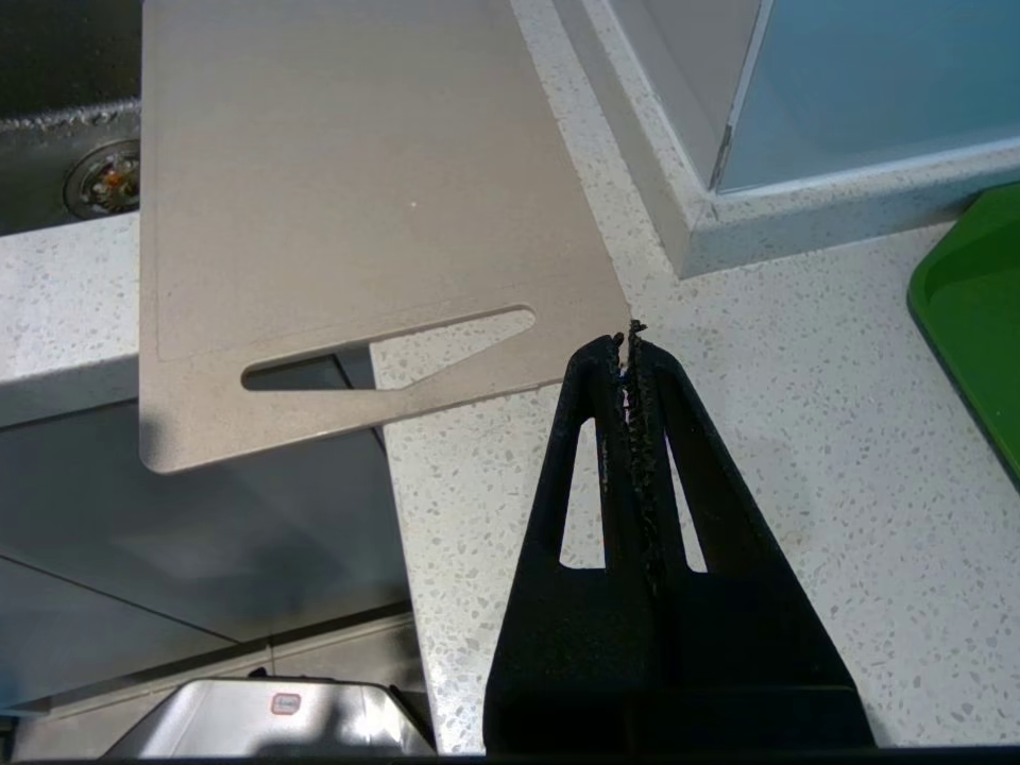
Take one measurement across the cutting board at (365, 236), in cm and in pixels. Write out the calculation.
True size ≈ 26.1 cm
Opposite edges: (141, 236), (599, 236)
Apparent size = 599 - 141 = 458 px
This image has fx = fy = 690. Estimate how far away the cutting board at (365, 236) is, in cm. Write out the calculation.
Distance from the camera = focal length × true size / apparent size = 690 × 26.1 / 458 = 39.3 cm
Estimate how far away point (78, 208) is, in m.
0.709
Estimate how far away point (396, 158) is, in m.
0.414
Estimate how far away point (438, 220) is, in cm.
39.4
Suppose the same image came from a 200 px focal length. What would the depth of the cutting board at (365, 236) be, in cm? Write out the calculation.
Distance from the camera = focal length × true size / apparent size = 200 × 26.1 / 458 = 11.4 cm
